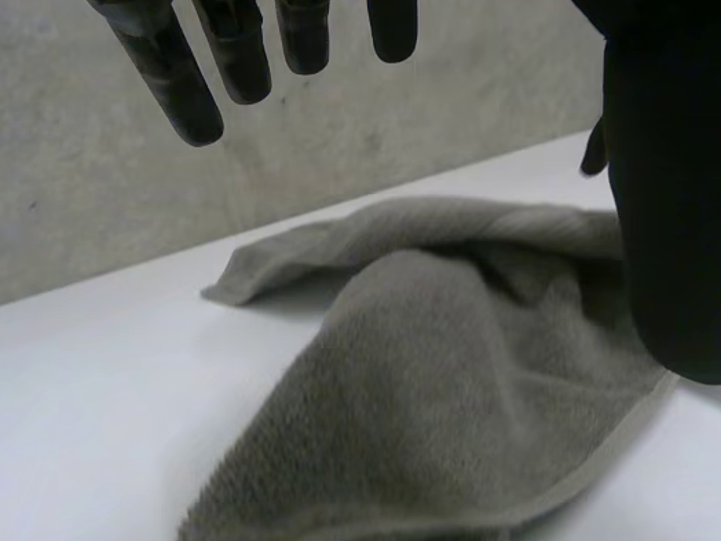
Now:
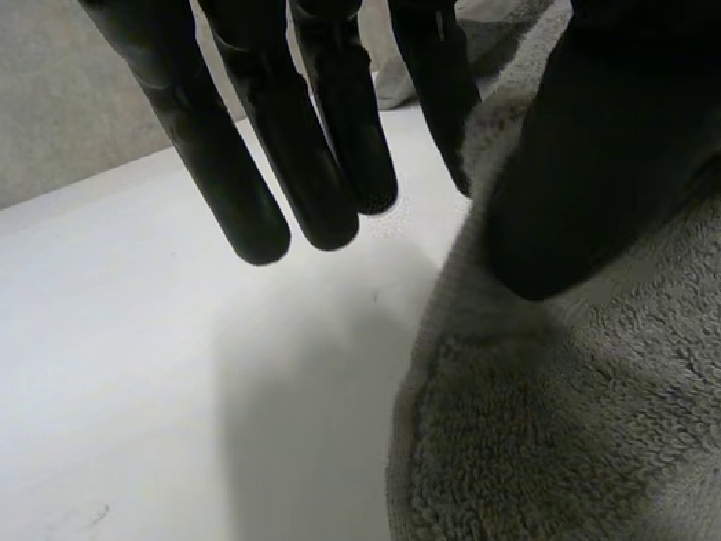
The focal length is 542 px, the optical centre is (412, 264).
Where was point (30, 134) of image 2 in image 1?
out of view
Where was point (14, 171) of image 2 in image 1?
out of view
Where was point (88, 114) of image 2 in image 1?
out of view
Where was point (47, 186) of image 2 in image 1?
out of view
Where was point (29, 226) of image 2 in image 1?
out of view
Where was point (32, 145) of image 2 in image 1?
out of view
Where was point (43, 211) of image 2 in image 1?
out of view
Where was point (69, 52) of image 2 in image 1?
out of view
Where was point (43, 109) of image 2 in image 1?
out of view
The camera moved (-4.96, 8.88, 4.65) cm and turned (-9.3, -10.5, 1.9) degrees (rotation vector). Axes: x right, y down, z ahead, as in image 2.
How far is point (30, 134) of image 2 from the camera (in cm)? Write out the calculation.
Same point in image 1: out of view, so can't triangulate
Depth by eye ≈ 58.8 cm
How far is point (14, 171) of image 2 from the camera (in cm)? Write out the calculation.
Same point in image 1: out of view, so can't triangulate
Depth by eye ≈ 59.6 cm
